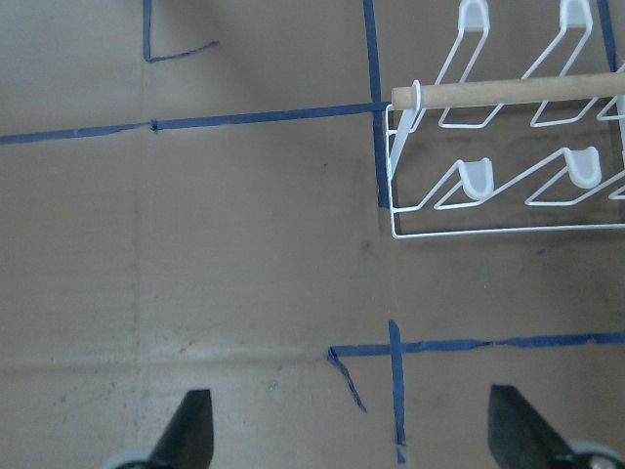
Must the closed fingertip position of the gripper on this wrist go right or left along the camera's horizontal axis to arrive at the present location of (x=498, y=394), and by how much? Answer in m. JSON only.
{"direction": "right", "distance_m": 0.044}

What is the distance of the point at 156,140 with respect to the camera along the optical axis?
480mm

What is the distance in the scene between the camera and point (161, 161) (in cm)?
47.6

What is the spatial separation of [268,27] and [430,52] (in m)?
0.174

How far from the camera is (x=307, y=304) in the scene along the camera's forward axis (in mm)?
444

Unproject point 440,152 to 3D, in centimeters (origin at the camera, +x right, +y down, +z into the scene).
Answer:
(12.6, -8.1, 45.4)

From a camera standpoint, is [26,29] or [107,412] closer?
[107,412]

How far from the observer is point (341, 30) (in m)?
0.481

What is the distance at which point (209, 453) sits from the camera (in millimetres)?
142

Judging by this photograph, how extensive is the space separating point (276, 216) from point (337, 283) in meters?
0.091

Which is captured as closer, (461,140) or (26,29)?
(461,140)

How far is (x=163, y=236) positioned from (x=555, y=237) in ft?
1.264

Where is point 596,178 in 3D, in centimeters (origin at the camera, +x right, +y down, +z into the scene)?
(17.1, -3.4, 27.4)

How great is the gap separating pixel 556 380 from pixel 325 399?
0.698 feet

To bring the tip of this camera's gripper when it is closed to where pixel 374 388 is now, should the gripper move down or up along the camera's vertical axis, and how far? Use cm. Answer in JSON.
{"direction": "down", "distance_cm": 8.7}

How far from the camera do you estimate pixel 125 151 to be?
481 mm

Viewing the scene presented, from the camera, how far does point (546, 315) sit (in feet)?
1.393

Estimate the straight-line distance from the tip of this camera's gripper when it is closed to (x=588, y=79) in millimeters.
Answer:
245

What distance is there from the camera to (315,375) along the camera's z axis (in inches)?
17.06

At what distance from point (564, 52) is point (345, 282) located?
0.323 meters

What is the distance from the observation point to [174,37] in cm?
49.5

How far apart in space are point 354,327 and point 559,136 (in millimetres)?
276

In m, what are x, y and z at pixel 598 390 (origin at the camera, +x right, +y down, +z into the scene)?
(0.258, 0.142, 0.412)

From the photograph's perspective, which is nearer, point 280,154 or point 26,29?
point 280,154

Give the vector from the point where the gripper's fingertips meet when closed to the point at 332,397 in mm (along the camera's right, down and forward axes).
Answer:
(5, 96, 269)
